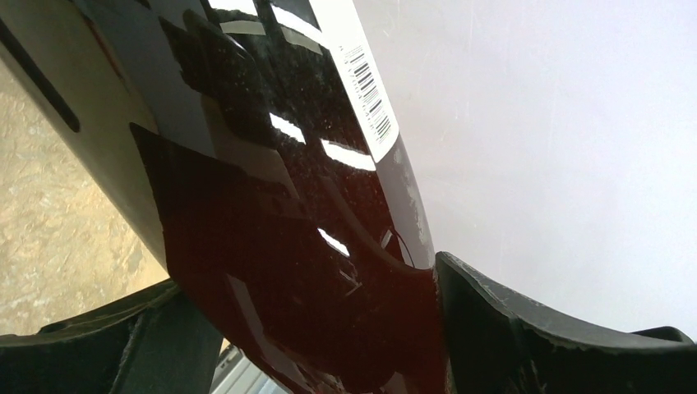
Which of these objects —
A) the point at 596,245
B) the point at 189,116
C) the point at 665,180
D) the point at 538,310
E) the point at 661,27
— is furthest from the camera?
the point at 596,245

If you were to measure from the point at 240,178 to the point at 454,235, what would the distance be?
1.274 ft

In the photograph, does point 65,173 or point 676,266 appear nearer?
point 65,173

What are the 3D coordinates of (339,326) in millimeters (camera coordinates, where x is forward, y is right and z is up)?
(85, -3, -31)

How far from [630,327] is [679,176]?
0.17 m

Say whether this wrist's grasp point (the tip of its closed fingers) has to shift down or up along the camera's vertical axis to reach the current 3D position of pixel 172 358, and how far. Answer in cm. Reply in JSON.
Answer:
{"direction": "down", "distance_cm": 1.8}

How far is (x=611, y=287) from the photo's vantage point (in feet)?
1.27

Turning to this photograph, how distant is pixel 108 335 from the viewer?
6.8cm

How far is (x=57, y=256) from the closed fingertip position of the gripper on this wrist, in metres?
0.19

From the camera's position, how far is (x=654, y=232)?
361 mm

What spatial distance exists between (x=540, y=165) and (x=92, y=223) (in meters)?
0.40

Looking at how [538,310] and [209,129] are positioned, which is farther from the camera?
[538,310]

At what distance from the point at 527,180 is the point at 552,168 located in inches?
1.07

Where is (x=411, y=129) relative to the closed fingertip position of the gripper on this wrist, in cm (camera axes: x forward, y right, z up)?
(25.3, 7.3, 10.3)

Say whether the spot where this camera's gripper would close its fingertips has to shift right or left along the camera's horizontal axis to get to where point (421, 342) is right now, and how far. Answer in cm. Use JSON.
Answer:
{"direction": "right", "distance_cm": 2.6}

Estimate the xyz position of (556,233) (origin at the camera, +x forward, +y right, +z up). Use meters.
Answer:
(0.391, 0.225, -0.039)

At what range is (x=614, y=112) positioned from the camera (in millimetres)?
344

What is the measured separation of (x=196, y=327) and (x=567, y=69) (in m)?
0.39

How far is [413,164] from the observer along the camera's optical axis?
413mm

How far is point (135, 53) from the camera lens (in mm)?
56

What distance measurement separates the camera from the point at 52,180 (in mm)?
210

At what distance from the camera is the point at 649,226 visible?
361 millimetres

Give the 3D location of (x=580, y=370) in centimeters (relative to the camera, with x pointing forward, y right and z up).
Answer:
(5.3, 3.4, -2.6)

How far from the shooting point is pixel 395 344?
3.66 inches

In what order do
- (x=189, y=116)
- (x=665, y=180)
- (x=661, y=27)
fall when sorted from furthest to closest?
(x=665, y=180) → (x=661, y=27) → (x=189, y=116)

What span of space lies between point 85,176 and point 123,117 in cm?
21.4

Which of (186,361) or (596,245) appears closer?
(186,361)
